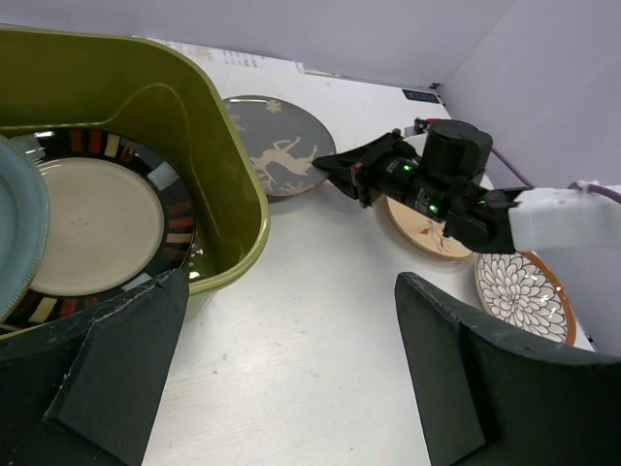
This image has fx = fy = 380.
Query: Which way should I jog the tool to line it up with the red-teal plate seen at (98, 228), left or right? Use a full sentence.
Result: The red-teal plate seen at (98, 228) is positioned to the gripper's left.
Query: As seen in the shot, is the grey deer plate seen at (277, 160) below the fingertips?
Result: No.
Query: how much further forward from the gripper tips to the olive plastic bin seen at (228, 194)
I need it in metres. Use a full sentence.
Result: Counting only the direction the gripper points, the olive plastic bin seen at (228, 194) is ahead of the jaw tips by 0.194 m.
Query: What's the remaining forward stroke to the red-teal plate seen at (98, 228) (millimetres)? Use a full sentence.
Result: Counting only the direction the gripper points, the red-teal plate seen at (98, 228) is ahead of the jaw tips by 170 mm.
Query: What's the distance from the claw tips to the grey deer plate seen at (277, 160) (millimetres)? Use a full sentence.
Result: The grey deer plate seen at (277, 160) is located 447 mm from the end effector's fingertips.
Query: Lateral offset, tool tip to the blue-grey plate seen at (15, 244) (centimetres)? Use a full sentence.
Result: To line the gripper up with the blue-grey plate seen at (15, 244), it needs to move 22.7 cm to the left.
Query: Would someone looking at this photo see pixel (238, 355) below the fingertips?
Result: Yes.
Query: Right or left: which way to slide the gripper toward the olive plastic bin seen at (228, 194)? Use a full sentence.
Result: To bring the tool in line with the olive plastic bin seen at (228, 194), nudge it left.
